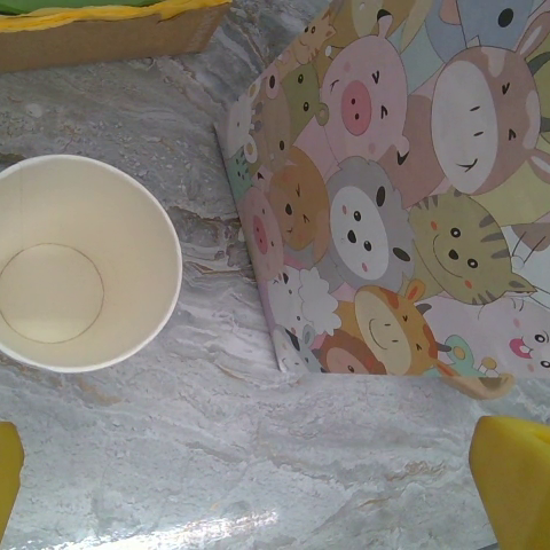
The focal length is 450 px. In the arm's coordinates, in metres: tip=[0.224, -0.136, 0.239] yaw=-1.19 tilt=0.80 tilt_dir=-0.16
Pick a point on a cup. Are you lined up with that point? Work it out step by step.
Cup: at (67, 266)
Spot straight below the gripper: (78, 397)
Offset right in the image ≈ -0.017 m
Offset up in the image ≈ 0.080 m
Image right, in the arm's axes = (cos(yaw), sin(yaw)) = (cos(-1.19), sin(-1.19)) = (0.372, -0.928)
Image up, in the arm's axes = (-sin(yaw), cos(yaw)) = (0.928, 0.372)
Move = offset right · image right + offset up · image up = -0.017 · (0.372, -0.928) + 0.080 · (0.928, 0.372) = (0.068, 0.046) m
Target = tip + move = (0.224, -0.136) + (0.068, 0.046) = (0.292, -0.090) m
Length of the move = √(0.068² + 0.046²) = 0.082 m
Lined up (within 0.02 m)? 0.082 ≥ 0.02, so no
